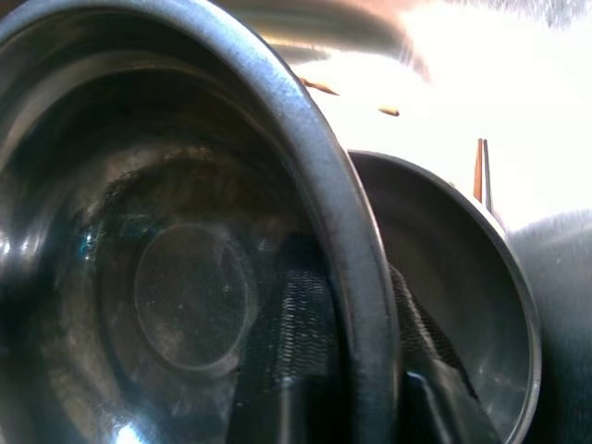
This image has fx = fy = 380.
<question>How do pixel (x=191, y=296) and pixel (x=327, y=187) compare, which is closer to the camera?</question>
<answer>pixel (x=327, y=187)</answer>
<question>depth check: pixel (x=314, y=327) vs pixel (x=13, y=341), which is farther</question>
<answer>pixel (x=13, y=341)</answer>
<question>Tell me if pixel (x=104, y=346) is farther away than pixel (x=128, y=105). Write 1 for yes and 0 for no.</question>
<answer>1</answer>
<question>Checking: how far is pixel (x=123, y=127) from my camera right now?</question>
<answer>0.122 meters</answer>
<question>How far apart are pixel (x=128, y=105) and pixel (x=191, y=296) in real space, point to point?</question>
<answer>0.065 meters</answer>
